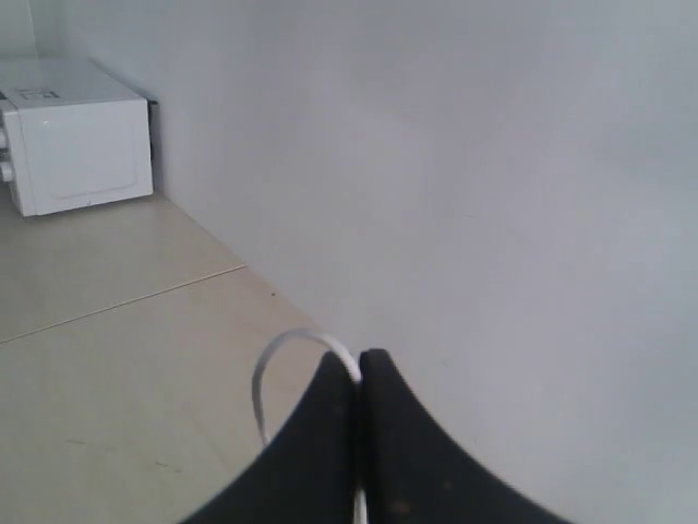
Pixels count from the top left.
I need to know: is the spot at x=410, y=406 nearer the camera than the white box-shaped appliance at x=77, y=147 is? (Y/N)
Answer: Y
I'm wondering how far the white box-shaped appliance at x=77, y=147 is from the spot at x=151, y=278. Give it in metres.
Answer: About 0.371 m apart.
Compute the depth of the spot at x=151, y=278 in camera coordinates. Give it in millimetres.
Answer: It's 1084 mm away.
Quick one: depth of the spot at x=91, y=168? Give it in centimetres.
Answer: 124.6 cm.
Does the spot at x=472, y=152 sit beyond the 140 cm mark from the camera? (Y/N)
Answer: N
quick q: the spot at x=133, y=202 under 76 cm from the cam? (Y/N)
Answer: N
